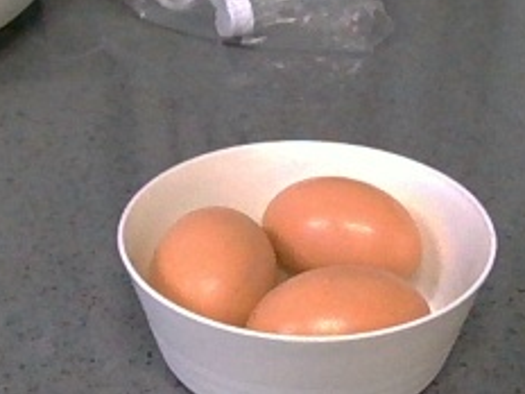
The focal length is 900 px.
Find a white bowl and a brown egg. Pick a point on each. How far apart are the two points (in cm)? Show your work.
White bowl: pixel (283, 381), depth ≈ 25.0 cm
Brown egg: pixel (329, 297), depth ≈ 25.8 cm
Gap across the image ≈ 2.6 cm
Depth gap = 25.8 - 25.0 = 0.8 cm
Straight-line distance = √(gap across the image² + depth gap²) = √(2.6² + 0.8²) = 2.7 cm
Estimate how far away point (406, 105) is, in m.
0.49
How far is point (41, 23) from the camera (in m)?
0.59
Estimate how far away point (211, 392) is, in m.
0.27
